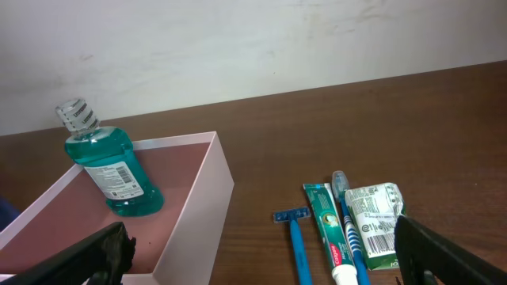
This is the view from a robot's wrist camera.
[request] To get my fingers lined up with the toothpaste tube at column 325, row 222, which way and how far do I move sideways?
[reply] 7.7 cm right.
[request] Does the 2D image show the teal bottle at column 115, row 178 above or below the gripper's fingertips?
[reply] Above.
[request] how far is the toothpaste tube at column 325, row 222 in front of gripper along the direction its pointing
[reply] About 13.9 cm.
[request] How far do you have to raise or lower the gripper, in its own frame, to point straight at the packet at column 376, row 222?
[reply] 9.7 cm down.
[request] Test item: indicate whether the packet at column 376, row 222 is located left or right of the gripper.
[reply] Right.
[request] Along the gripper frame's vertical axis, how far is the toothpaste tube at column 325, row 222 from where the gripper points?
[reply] 11.8 cm down.
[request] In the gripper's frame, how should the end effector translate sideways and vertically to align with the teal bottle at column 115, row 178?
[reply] 17.0 cm left and 10.2 cm down.
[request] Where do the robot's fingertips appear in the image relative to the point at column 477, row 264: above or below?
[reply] Above.
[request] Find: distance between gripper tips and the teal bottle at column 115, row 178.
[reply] About 27.9 cm.
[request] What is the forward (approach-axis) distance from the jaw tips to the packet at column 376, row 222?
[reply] About 11.6 cm.
